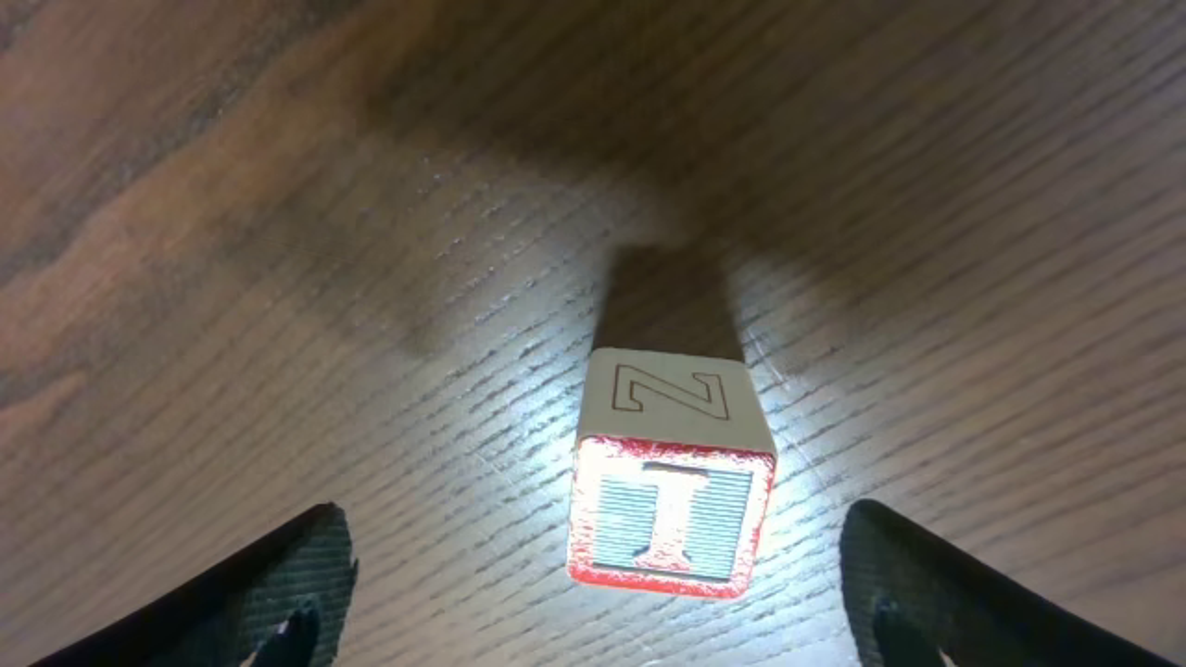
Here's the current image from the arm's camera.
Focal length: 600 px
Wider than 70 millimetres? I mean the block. no
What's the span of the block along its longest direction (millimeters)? 41 millimetres
